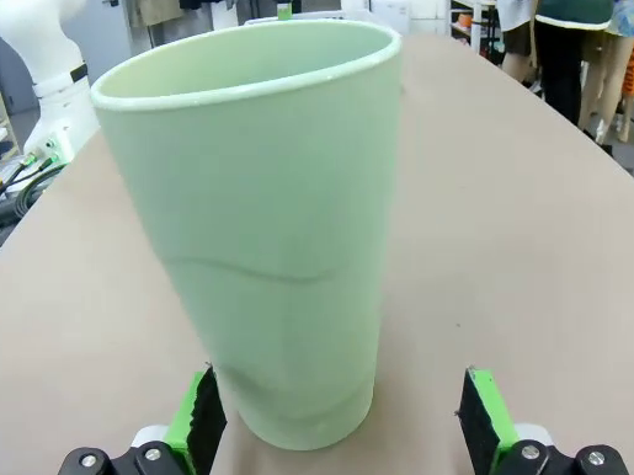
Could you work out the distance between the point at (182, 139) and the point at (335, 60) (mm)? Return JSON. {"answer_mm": 76}
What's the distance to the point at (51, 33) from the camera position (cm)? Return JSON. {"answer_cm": 63.6}
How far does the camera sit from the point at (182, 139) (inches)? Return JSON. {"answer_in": 3.4}
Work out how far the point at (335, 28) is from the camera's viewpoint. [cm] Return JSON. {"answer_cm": 13.8}
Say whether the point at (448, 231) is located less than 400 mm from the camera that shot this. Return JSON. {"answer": true}
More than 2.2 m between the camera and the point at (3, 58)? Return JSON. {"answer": true}
